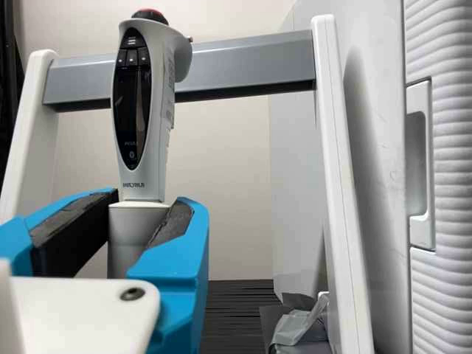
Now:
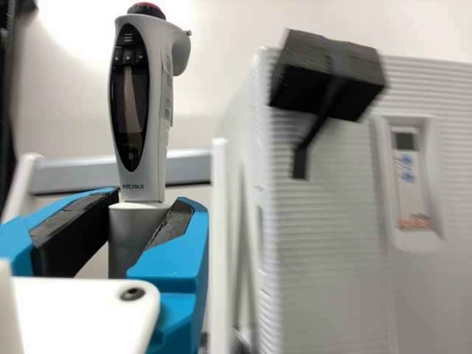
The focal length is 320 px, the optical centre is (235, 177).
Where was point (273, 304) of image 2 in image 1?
[454, 267]
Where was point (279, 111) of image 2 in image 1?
out of view
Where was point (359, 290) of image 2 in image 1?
out of view
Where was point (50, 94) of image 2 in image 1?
[59, 17]
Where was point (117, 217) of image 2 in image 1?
moved
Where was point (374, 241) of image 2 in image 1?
out of view
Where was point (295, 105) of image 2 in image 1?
out of view
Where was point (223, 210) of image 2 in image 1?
[341, 124]
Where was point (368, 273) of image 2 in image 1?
out of view
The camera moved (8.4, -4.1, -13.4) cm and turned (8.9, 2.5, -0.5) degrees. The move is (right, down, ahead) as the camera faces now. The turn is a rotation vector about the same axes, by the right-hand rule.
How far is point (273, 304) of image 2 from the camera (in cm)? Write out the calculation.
In image 1: (454, 267)
Lens distortion: too large to triangulate
Depth by eye ≈ 32.5 cm
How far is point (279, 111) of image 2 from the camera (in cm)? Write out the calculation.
In image 1: out of view, so can't triangulate
Depth by eye ≈ 34.8 cm
